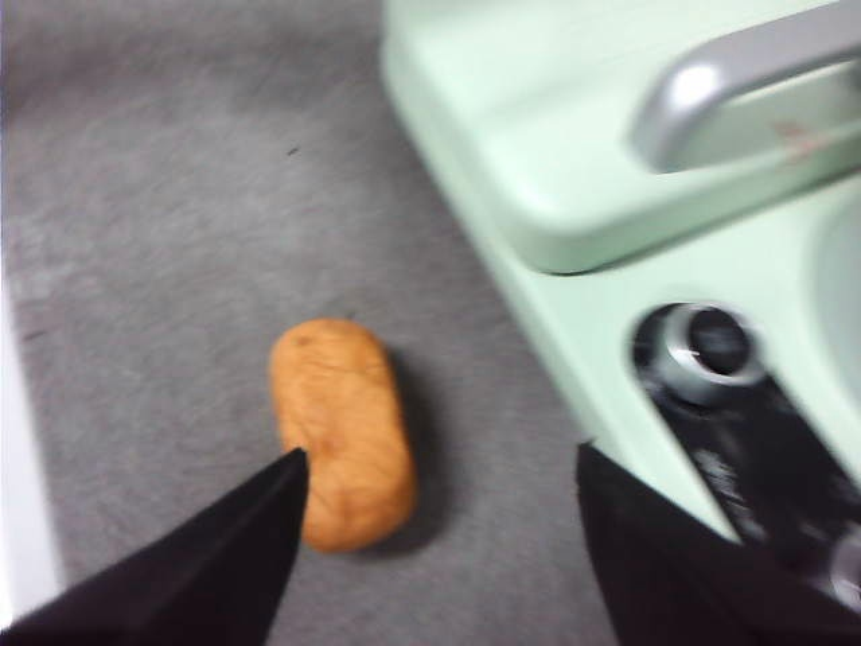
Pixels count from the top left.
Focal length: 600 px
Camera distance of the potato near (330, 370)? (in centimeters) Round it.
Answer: About 23 cm.
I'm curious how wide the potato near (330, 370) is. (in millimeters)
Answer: The potato near (330, 370): about 43 mm.
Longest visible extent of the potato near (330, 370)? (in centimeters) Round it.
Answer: 9 cm or so.
